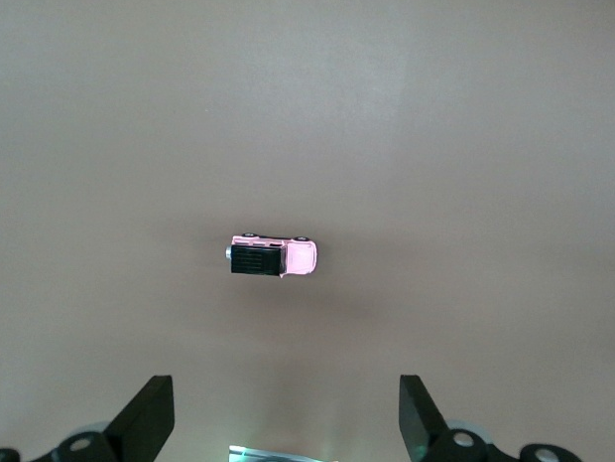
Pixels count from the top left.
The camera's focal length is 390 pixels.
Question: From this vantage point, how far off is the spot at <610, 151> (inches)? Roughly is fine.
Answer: 21

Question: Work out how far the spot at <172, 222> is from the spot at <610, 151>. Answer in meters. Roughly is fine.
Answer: 0.65

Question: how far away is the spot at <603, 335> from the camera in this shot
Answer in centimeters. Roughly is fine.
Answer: 60

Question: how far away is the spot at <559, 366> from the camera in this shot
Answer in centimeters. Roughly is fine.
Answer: 62

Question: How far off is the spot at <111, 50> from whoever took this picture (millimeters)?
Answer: 542

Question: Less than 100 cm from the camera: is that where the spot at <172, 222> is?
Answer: Yes

